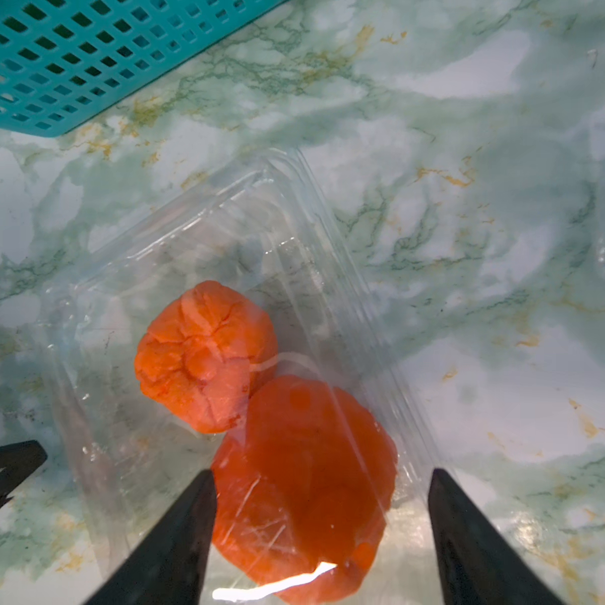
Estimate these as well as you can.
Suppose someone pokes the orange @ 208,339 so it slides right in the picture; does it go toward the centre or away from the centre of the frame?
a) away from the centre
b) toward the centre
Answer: b
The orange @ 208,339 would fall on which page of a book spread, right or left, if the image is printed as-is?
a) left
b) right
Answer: a
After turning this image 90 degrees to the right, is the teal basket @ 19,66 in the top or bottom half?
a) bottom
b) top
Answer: b
